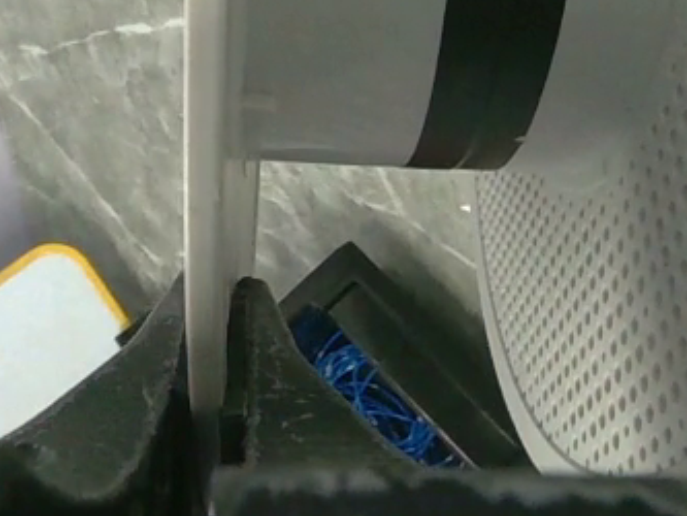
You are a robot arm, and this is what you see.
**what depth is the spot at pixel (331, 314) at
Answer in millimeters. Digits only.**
365

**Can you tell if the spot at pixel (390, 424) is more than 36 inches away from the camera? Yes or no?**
no

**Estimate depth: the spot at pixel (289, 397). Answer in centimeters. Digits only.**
9.4

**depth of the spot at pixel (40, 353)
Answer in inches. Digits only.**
20.8

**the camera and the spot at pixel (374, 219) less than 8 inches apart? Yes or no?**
no

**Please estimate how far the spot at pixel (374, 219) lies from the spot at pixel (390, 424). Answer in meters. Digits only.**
0.098

